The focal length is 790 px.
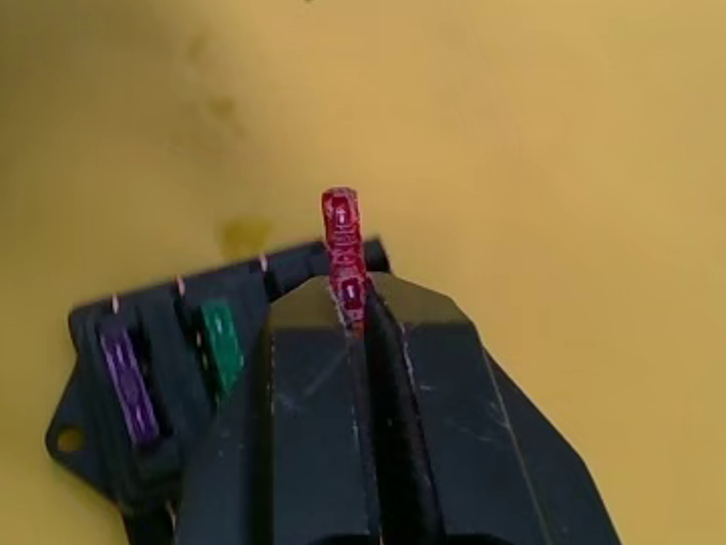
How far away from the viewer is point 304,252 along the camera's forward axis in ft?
0.594

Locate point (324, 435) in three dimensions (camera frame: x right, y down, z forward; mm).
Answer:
(-3, 13, 66)

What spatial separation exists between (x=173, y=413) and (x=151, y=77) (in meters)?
0.085

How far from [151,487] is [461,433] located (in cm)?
10.0

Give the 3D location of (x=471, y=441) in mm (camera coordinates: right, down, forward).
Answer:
(9, 14, 68)

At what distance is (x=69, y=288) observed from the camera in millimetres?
167

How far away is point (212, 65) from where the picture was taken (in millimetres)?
196

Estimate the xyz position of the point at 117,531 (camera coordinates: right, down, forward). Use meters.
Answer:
(-0.048, 0.051, 0.153)

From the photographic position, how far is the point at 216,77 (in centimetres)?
19.5

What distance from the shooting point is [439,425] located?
69 millimetres

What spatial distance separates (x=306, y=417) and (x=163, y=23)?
15.7cm

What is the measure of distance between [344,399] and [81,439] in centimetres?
10.6

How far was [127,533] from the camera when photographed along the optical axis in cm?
15.3

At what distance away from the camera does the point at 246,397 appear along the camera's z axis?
0.238 ft

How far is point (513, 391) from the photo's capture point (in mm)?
74

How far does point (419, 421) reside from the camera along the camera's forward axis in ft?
0.229
